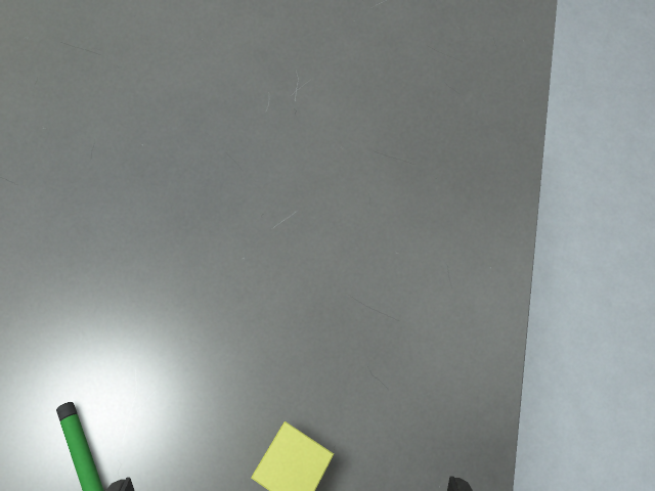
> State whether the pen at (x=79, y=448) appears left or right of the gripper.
left
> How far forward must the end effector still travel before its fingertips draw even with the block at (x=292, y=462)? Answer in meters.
0.10 m
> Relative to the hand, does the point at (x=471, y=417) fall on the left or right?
right
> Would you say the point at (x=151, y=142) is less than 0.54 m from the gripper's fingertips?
yes
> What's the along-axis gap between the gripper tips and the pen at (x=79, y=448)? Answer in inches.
4 in
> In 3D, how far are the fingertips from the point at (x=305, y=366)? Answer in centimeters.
21 cm
